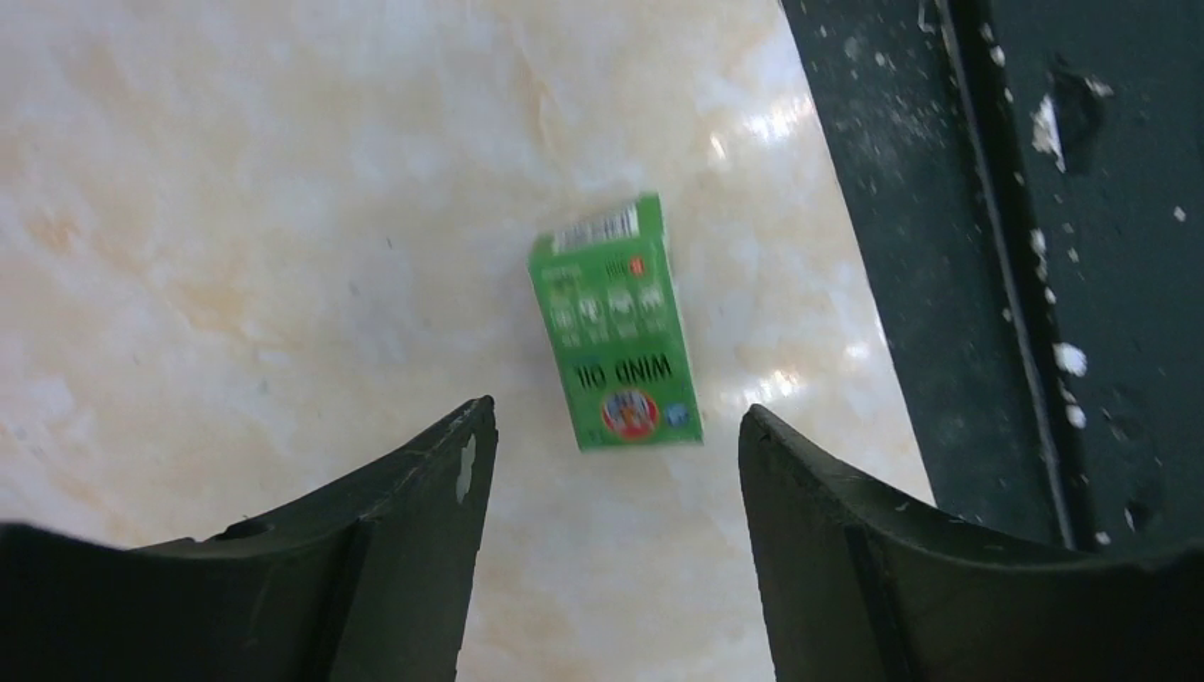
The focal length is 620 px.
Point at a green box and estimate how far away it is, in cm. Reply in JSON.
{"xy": [599, 263], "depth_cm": 14.9}
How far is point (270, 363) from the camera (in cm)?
18.5
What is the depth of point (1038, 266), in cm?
16.0
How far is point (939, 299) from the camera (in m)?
0.182
